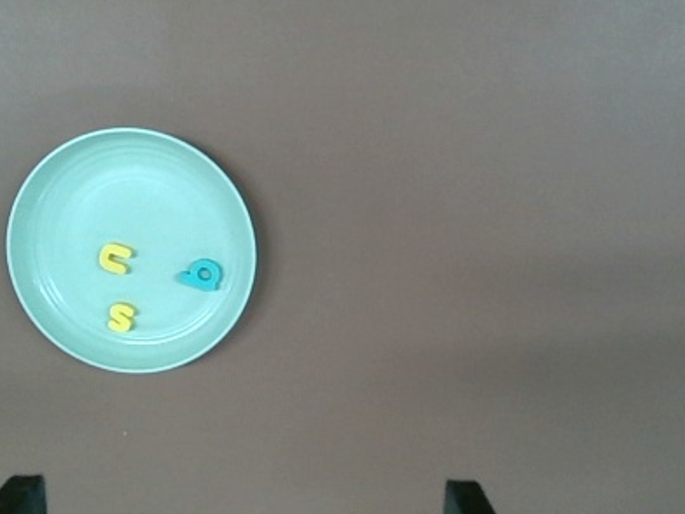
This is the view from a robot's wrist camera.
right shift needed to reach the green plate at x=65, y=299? No.
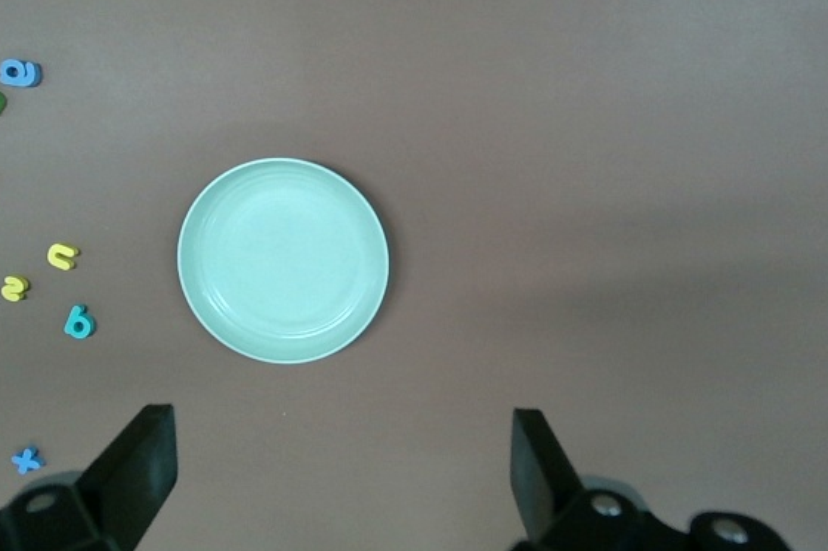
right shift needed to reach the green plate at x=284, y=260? No.
